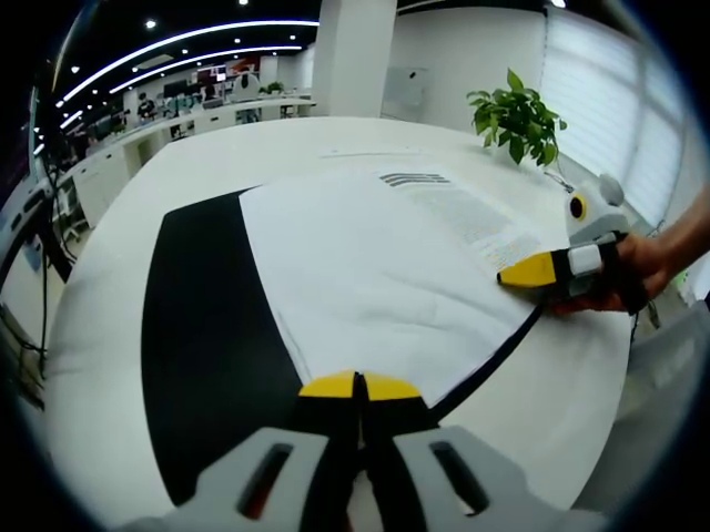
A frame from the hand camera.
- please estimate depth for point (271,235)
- ~8.2 in
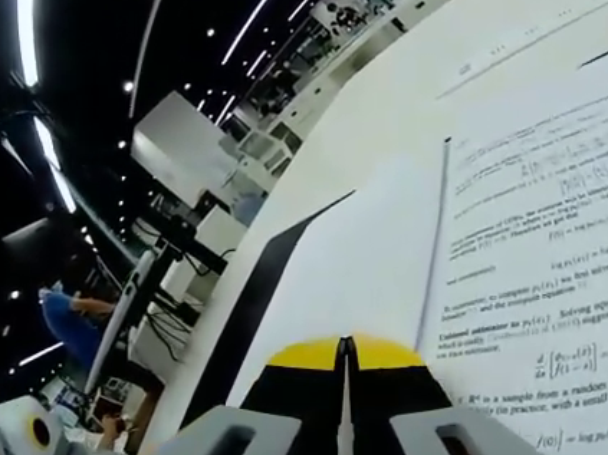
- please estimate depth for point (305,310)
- ~8.4 in
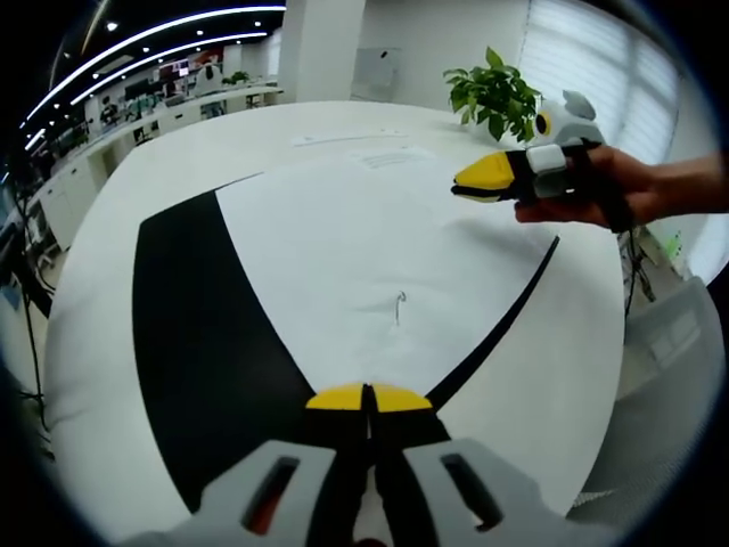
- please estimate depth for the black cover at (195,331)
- ~5.0 in
